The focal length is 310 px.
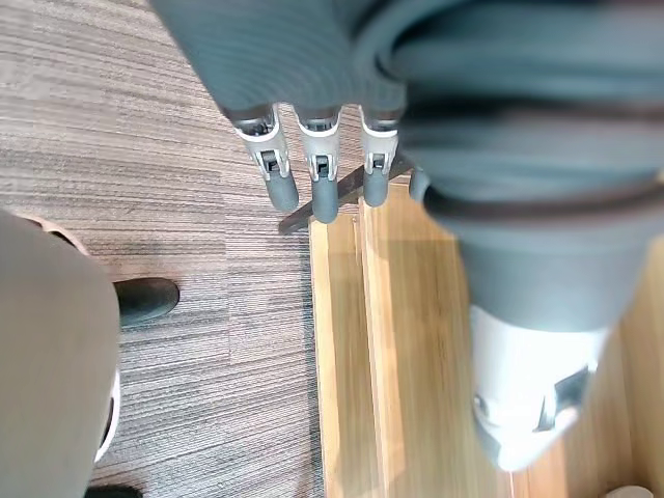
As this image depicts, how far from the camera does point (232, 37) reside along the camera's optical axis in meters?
0.062

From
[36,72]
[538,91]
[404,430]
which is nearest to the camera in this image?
[538,91]

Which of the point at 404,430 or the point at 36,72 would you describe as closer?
the point at 404,430

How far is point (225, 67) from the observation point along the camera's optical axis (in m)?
0.070

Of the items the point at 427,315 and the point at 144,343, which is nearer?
the point at 427,315

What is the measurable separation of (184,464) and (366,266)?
446 millimetres

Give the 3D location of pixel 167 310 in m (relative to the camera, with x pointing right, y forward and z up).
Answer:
(-0.269, 0.482, -0.082)

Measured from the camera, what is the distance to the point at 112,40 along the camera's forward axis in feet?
1.633

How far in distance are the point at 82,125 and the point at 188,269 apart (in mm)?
264

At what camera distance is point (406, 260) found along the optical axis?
36.8cm

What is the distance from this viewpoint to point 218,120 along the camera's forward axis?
56.3cm

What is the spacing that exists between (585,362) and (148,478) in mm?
622

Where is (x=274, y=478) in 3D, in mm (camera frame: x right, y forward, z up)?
(-121, 563, -400)

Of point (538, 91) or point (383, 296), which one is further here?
point (383, 296)

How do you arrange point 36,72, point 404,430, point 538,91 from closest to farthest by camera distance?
1. point 538,91
2. point 404,430
3. point 36,72

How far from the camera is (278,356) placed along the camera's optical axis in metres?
0.583

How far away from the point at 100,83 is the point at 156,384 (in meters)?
0.478

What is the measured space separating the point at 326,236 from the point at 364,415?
0.997 feet

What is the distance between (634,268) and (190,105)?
2.098ft

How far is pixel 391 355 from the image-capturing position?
0.357 m

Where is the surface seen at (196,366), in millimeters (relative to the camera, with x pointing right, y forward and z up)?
(-239, 515, -180)

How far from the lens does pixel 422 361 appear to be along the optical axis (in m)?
0.360

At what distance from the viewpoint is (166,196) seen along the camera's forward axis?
51.3 cm
